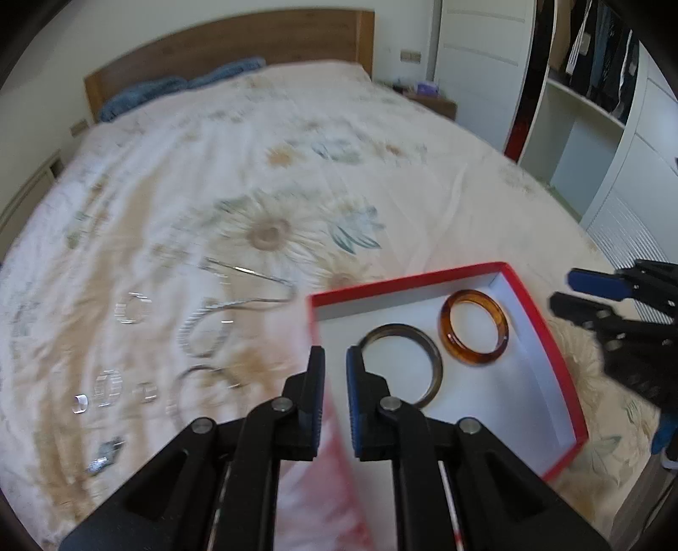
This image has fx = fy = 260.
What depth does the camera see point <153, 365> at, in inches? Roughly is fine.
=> 8 in
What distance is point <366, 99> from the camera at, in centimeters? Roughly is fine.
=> 73 cm
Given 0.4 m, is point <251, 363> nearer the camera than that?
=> yes
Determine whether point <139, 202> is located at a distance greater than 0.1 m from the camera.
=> yes
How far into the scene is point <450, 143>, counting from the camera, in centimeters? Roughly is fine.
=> 47 cm
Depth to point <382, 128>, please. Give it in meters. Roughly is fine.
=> 0.51 m
